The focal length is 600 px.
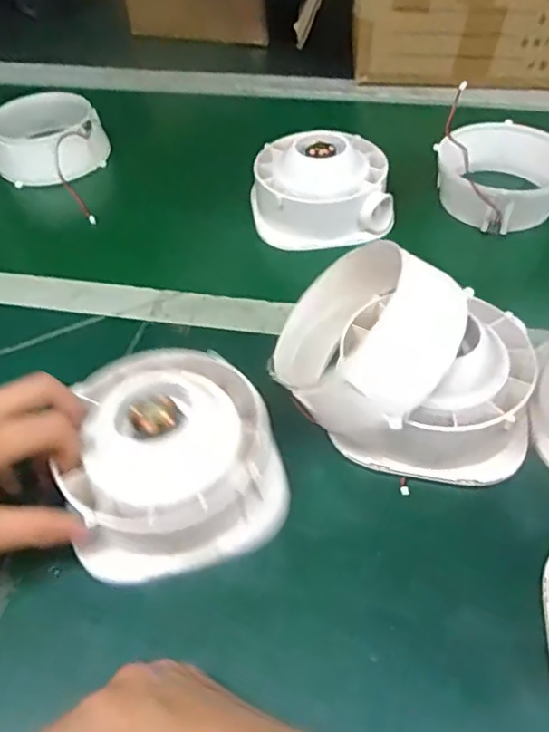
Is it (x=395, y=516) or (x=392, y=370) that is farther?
(x=395, y=516)

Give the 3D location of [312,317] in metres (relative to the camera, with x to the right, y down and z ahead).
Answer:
(0.027, -0.035, 0.427)

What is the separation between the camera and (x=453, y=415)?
36.7cm

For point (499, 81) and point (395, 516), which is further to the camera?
point (499, 81)

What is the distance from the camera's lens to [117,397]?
1.215 ft

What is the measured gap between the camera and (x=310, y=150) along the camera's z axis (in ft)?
1.85

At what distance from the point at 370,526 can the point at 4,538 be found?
0.21 metres

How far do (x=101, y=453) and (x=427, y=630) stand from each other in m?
0.21

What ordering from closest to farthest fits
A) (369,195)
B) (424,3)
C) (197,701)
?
1. (197,701)
2. (369,195)
3. (424,3)

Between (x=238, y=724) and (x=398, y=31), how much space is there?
0.73 m

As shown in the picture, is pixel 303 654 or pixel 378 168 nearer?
pixel 303 654

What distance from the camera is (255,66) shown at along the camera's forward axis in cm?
90.1

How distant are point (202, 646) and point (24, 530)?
0.386 ft

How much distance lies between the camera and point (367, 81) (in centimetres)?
76.4

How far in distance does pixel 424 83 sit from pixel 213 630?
0.69m

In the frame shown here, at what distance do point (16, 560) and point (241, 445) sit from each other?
0.15 meters

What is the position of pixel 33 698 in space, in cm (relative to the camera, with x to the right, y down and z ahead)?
(-12.9, 17.7, 32.5)

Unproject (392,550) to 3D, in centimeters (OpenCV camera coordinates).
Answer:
(7.1, 11.1, 36.0)

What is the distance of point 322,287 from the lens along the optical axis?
1.388 ft

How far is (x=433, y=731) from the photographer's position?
0.962 ft

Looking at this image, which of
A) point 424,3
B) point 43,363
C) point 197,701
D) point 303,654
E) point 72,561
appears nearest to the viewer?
point 197,701

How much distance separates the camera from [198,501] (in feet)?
1.11

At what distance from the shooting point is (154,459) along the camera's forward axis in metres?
0.35
